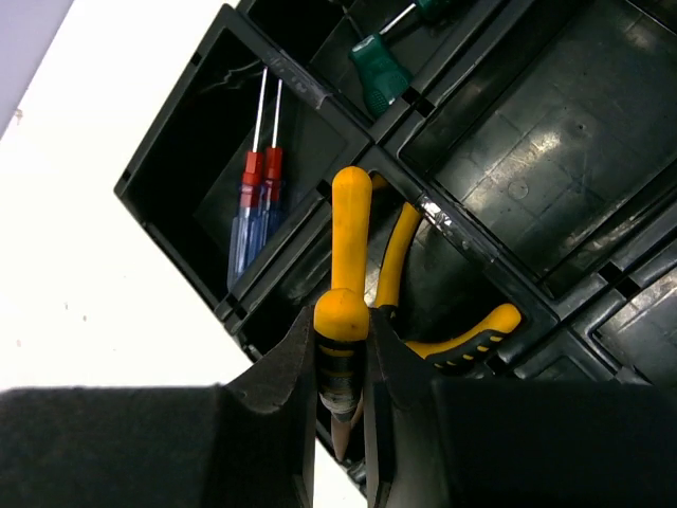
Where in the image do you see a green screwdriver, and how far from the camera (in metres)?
(380, 64), 0.256 metres

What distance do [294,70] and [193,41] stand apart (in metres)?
0.173

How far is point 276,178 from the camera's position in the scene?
0.966 feet

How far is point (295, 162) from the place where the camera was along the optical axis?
30.7 cm

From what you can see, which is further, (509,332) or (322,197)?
(322,197)

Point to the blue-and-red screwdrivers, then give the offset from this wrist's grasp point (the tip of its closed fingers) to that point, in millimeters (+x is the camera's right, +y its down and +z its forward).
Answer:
(254, 207), offset (-60, -57, 139)

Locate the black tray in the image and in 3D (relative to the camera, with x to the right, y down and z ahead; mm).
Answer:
(528, 148), at (113, -66, 253)

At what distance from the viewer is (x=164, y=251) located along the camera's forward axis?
0.312 metres

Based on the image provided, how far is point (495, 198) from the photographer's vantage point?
262 mm

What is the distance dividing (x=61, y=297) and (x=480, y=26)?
43.6 centimetres

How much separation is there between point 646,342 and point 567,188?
9.9cm

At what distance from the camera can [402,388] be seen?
0.262 ft

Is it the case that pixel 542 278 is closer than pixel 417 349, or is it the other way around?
pixel 417 349

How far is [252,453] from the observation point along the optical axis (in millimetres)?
54

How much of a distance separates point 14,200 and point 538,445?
21.24 inches

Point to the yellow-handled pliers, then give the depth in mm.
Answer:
(347, 243), 122 mm

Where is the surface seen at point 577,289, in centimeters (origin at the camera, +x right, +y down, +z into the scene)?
(10.2, 1.4, 18.1)

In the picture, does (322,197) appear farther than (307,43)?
No

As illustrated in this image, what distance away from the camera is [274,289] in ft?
0.776

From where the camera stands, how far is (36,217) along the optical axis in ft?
1.372

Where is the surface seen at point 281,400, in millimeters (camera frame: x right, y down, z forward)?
(-11, 26, 77)
